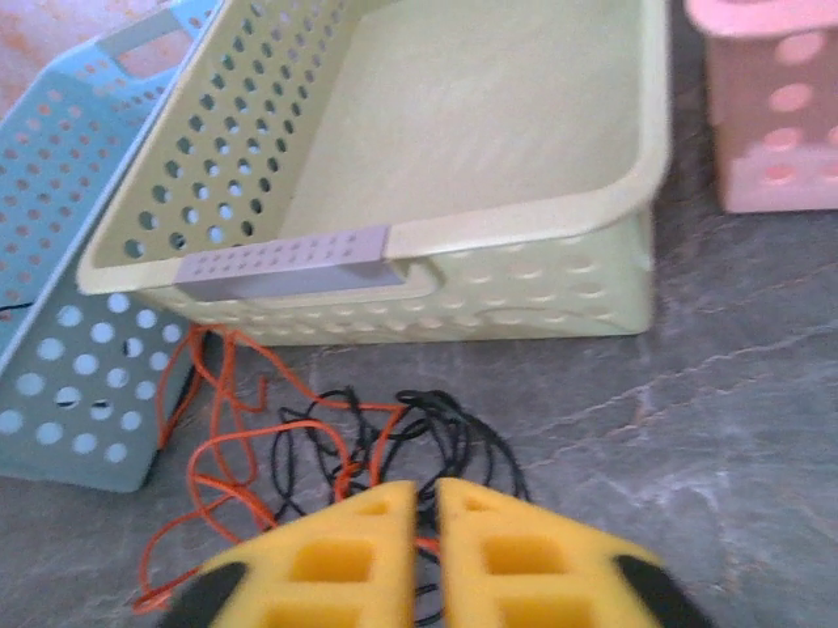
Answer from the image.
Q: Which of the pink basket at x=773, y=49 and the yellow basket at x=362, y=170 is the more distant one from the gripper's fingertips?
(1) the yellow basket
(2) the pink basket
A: (1)
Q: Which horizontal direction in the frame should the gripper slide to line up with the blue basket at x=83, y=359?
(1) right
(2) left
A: (2)
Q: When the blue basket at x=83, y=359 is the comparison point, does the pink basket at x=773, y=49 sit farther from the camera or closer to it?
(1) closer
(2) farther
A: (1)
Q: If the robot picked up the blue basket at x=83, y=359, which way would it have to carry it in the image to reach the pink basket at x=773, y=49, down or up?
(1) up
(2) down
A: (1)
